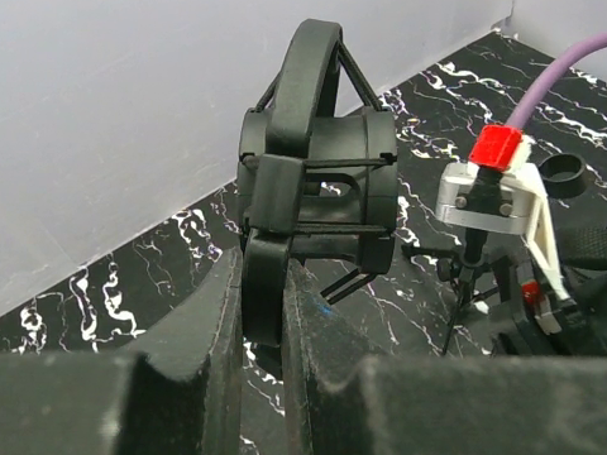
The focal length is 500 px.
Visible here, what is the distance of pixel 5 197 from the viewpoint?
0.54 meters

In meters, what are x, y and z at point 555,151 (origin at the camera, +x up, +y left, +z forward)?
(0.099, -0.324, 0.654)

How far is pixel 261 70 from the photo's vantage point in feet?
2.06

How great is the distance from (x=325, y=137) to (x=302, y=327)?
6.4cm

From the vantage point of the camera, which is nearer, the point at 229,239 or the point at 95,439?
the point at 95,439

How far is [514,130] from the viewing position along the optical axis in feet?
0.73

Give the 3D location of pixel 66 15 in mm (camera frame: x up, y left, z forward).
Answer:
(207, 232, 460)

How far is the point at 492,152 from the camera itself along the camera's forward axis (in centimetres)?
22.6

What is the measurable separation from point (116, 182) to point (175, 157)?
0.08 meters

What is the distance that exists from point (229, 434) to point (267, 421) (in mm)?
433

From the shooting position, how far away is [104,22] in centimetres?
48.4

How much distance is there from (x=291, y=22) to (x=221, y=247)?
29.8 centimetres

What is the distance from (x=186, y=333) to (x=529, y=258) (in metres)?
0.22

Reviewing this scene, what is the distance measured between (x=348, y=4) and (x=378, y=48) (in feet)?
0.32

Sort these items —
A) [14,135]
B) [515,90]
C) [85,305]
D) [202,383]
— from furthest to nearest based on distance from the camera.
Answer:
1. [515,90]
2. [85,305]
3. [14,135]
4. [202,383]

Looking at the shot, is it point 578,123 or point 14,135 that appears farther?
point 578,123

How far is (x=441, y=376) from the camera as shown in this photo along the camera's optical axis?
0.03 m

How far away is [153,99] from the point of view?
56.9cm

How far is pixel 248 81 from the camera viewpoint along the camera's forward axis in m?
0.63

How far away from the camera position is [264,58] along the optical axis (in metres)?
0.62

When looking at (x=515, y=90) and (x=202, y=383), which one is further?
(x=515, y=90)

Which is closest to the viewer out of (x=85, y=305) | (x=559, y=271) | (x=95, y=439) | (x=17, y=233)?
(x=95, y=439)

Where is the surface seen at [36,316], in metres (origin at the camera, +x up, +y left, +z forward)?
(-0.115, 0.343, 0.616)
